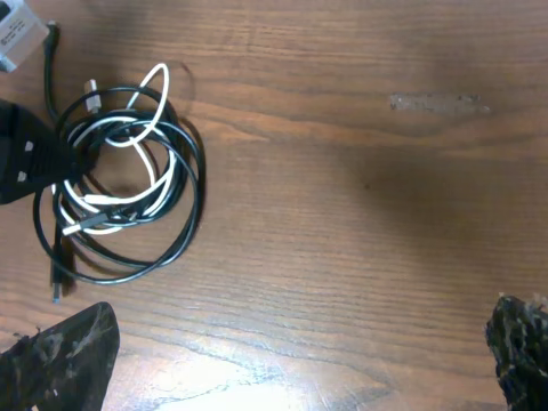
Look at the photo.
**At what distance from the camera does the surface at x=41, y=320 appear?**
approx. 303 mm

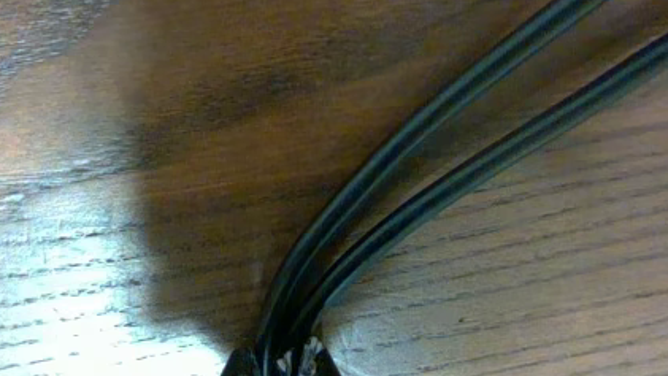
**At what distance from the camera does the surface at x=394, y=170 appear?**
approx. 86 mm

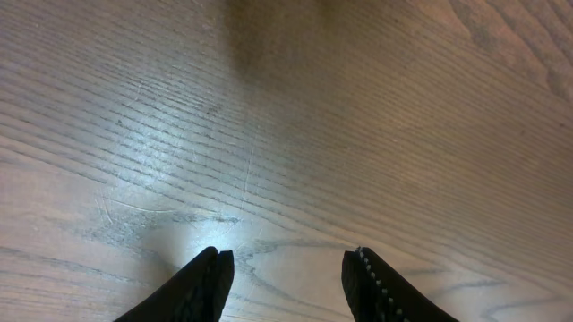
**At what distance from the camera does the surface at x=53, y=49 appear?**
approx. 155 mm

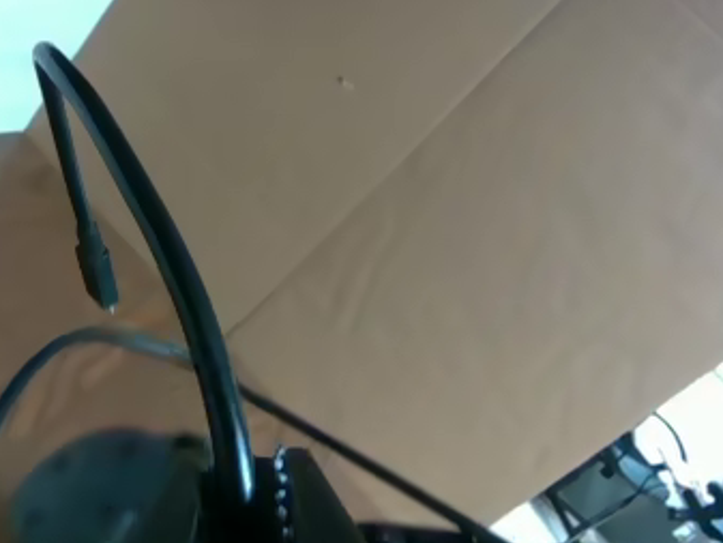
**At what distance from the camera does the surface at x=67, y=477 appear?**
approx. 222 mm

